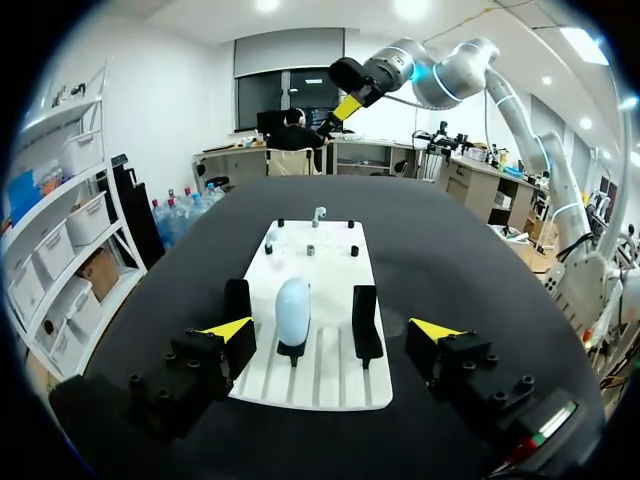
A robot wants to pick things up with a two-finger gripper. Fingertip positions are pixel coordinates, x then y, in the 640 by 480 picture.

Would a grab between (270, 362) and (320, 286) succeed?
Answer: Yes

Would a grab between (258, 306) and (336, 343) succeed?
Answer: Yes

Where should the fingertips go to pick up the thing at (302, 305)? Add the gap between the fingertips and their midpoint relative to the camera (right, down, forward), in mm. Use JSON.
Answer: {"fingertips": [[268, 319], [323, 325]], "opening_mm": 46, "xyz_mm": [-28, 63, 158]}

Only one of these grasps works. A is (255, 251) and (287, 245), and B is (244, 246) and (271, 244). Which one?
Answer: A

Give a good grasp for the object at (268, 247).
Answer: [[253, 254], [288, 241]]

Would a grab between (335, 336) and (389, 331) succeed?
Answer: Yes

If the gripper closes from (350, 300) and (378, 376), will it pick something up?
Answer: Yes

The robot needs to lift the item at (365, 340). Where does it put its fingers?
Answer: [[339, 334], [386, 333]]

